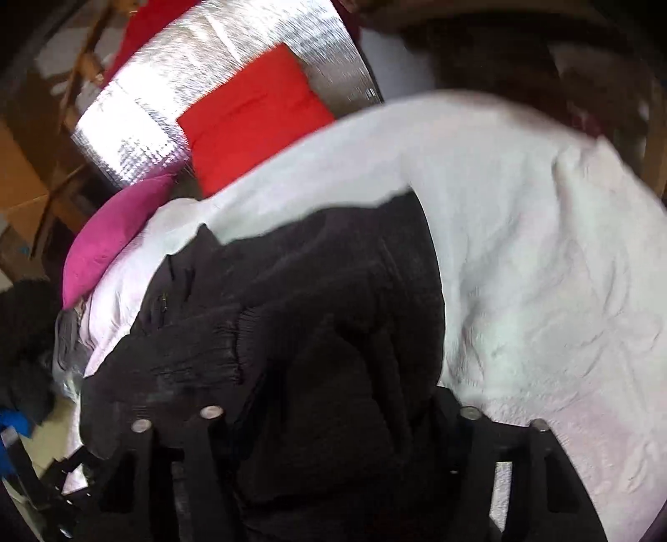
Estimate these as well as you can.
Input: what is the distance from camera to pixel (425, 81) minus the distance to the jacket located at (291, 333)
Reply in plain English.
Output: Close to 0.464 m.
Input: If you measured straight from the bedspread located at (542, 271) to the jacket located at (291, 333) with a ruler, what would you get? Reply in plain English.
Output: I'd say 0.153 m.
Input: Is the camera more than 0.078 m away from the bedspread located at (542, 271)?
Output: Yes
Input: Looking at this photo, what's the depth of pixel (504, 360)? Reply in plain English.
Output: It's roughly 0.110 m from the lens.
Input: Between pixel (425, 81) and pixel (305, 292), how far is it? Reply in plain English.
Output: About 0.880 m, straight-line.
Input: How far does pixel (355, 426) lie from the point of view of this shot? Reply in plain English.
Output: I'd say 0.095 m.
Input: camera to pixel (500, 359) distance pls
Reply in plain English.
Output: The camera is 0.111 m from pixel (500, 359).
